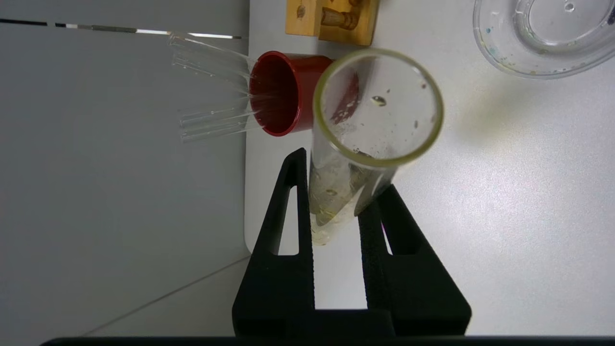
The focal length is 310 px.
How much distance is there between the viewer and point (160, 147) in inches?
17.16

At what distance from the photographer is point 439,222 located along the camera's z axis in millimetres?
306

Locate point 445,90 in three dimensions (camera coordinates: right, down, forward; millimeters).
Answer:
(125, -71, 274)

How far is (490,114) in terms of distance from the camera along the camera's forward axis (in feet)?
0.826

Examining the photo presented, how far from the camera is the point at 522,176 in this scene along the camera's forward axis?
246mm

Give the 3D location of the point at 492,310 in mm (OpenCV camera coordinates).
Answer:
(175, 130, 286)

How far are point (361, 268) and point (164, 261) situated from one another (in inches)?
12.62

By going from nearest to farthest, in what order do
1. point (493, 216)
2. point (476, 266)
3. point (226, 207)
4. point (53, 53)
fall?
point (493, 216) < point (476, 266) < point (53, 53) < point (226, 207)

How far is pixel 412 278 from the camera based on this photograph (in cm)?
7.4

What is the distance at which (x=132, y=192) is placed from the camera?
0.431m

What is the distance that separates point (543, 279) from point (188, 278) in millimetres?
511

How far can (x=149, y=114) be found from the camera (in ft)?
1.345

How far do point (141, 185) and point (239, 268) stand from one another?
28.4cm

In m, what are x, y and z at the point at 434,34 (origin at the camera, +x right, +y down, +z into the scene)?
(0.114, -0.119, 0.270)

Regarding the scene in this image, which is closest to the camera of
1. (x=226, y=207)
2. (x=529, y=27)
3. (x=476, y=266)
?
(x=529, y=27)

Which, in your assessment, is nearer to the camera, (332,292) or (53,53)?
(53,53)

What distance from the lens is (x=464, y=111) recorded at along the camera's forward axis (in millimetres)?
266

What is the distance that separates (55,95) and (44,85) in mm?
14

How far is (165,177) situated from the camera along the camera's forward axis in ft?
1.498

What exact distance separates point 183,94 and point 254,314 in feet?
1.377

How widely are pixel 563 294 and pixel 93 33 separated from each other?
51.2cm

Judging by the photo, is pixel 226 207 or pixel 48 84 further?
pixel 226 207

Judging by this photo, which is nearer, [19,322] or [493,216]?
[493,216]
